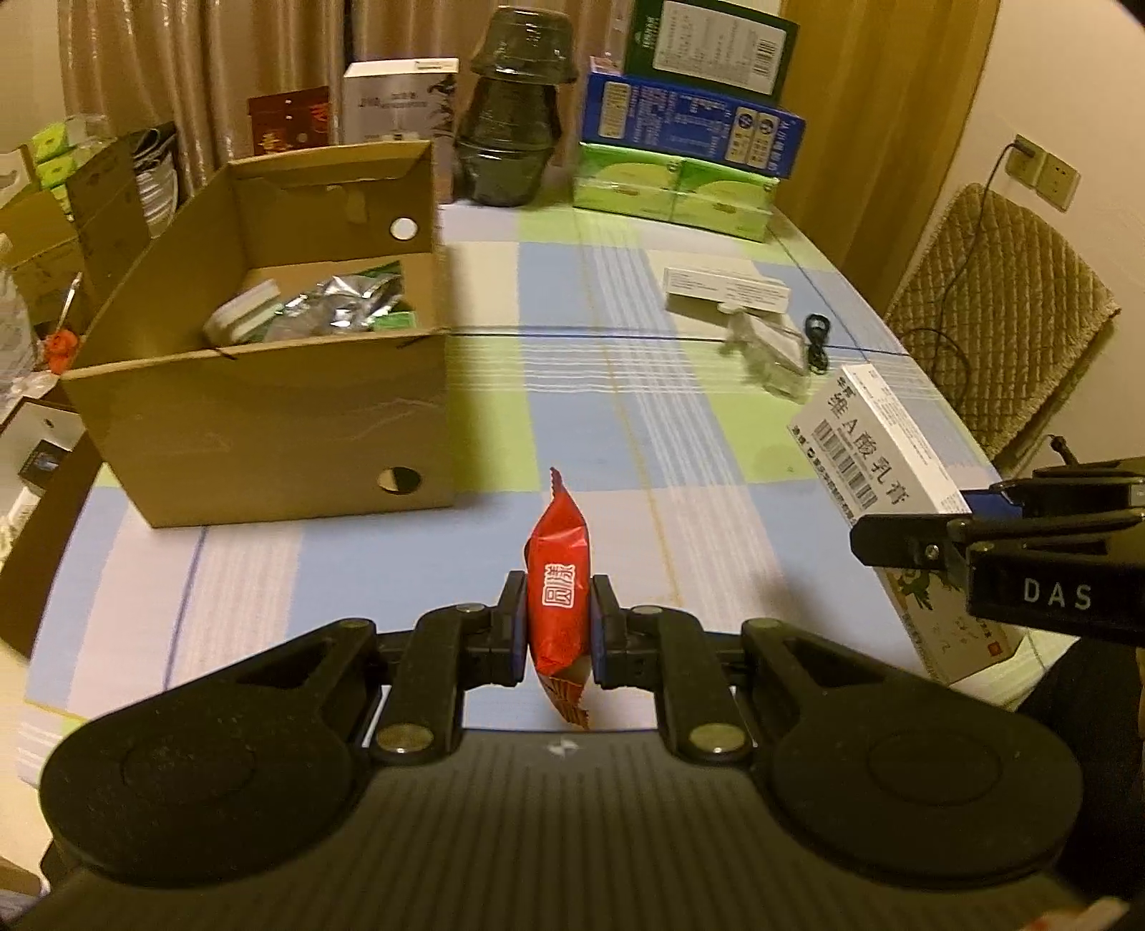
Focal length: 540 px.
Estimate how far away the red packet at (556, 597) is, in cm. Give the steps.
Real size ≈ 1.4 cm
Endpoints: (527, 597), (587, 597)
Size in pixels = 587 − 527 = 60 px
Distance = focal length × real size / size in pixels = 540 × 1.4 / 60 = 12.6 cm
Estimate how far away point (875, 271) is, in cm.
101.3
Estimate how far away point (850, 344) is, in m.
0.528
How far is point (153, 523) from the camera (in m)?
0.272
